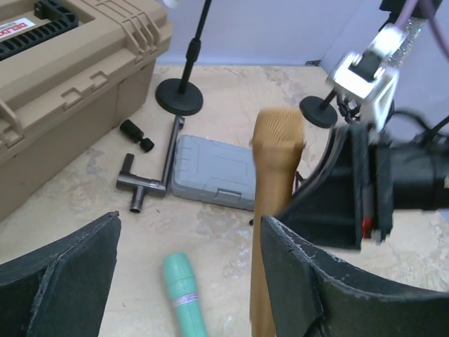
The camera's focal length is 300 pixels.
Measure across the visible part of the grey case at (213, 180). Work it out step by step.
Physical size ≈ 12.0 cm
Edges: (209, 203), (221, 142)
Size in pixels = √((221 - 209)² + (203 - 142)²) = 62 px
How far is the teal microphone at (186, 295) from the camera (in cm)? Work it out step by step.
Physical size ≈ 3.5 cm
Edges: (172, 300), (197, 293)
Size in pixels = √((197 - 172)² + (300 - 293)²) = 26 px
Distance from the camera = focal length · physical size / size in pixels = 300 · 3.5 / 26 = 40.4 cm
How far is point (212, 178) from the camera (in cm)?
52.5
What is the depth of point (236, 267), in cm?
49.5
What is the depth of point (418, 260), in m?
0.622
